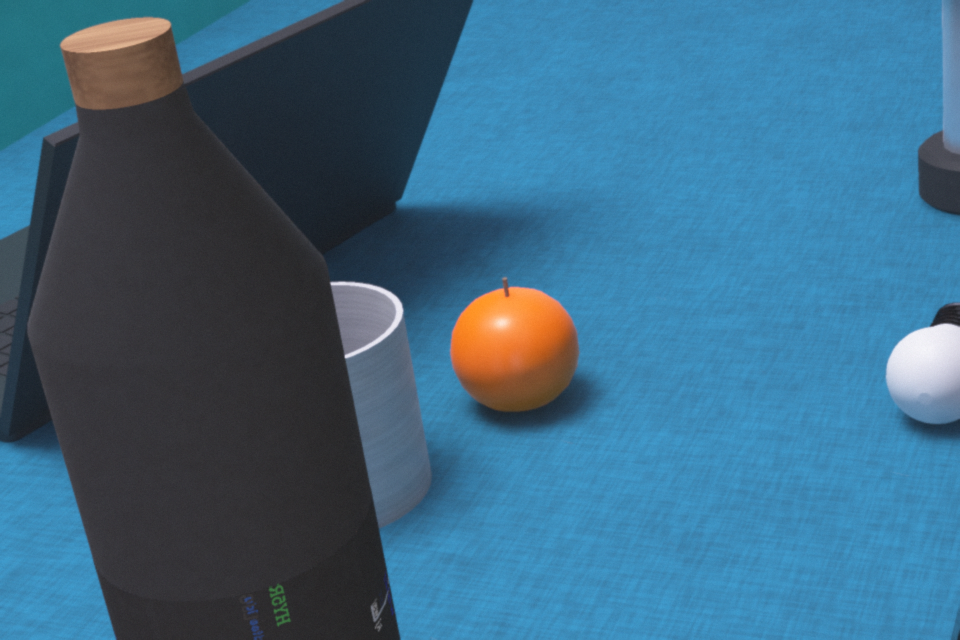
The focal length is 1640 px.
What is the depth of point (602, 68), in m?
1.358
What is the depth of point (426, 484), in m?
0.802
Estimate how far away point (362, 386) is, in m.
0.749
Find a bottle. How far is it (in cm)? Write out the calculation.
Position in the image: (198, 375)
Edge pixels: (39, 373), (336, 314)
Size in the image = sqrt((336 - 39)^2 + (373 - 314)^2) = 303 px
Actual size ≈ 8.5 cm
Distance from the camera = focal length * actual size / size in the image = 1640 * 8.5 / 303 = 46.0 cm
